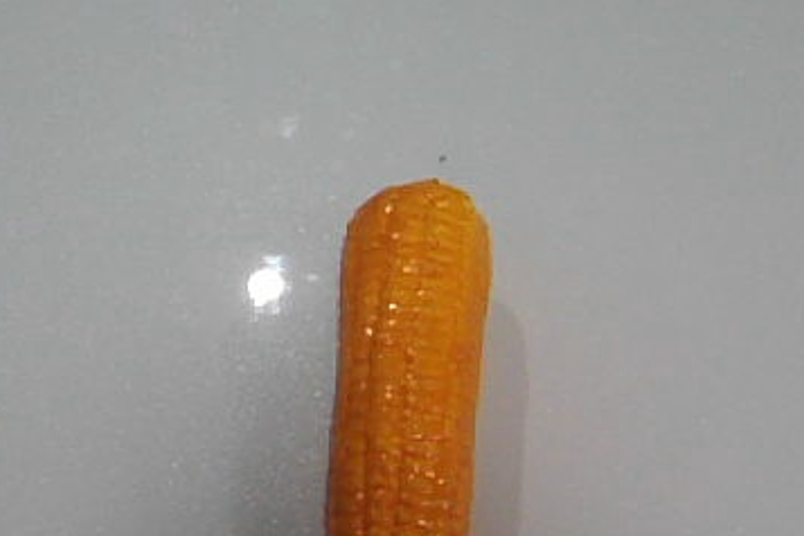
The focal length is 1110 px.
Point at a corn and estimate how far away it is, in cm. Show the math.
Position in the image: (417, 244)
Edge pixels: (334, 414), (474, 425)
Apparent size = √((474 - 334)² + (425 - 414)²) = 140 px
Actual size ≈ 3.7 cm
Depth = focal length · actual size / apparent size = 1110 · 3.7 / 140 = 29.3 cm
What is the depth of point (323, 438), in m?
0.336
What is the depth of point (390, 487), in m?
0.282
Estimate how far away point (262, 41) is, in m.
0.411
